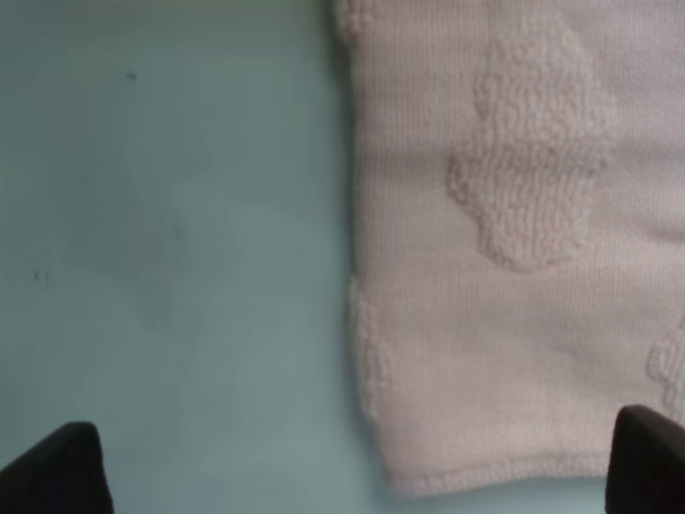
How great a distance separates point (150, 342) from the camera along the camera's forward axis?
5.89 inches

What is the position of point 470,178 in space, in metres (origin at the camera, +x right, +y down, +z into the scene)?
(0.026, -0.017, 0.134)

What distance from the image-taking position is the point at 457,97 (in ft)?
0.422

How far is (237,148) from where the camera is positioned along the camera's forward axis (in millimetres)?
133

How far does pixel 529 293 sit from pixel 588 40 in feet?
0.175

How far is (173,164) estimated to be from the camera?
0.442 ft

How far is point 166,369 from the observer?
5.99 inches

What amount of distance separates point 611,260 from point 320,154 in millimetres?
66

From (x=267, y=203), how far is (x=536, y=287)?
2.42 inches

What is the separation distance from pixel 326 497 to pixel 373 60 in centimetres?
10.5

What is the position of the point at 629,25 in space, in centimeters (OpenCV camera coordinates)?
(5.6, -4.6, 12.9)

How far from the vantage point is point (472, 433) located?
0.149 meters

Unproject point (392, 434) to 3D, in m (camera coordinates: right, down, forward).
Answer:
(0.011, 0.039, 0.147)

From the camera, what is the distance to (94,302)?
14.6cm

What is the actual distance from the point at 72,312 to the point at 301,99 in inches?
2.77

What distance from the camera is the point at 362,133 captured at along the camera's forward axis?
0.131 metres

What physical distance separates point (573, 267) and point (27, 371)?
0.126 meters

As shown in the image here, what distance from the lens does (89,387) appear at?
0.506 feet
